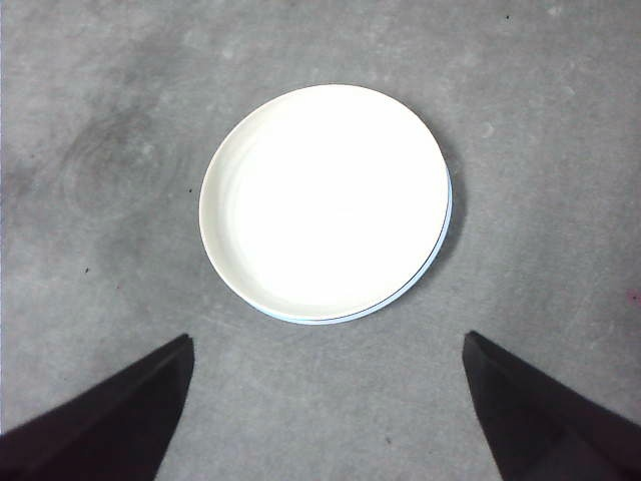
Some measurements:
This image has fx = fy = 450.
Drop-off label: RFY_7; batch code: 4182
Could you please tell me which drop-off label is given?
RFY_7
If I'm looking through this camera, how far away is the spot located at x=446, y=215?
About 33.6 centimetres
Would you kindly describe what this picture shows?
A round, white, shallow dish with a bluish outer edge sits on a worn grey surface, with two dark gripper fingers visible at the bottom corners.
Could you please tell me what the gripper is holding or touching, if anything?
The gripper does not appear to be holding or touching anything.
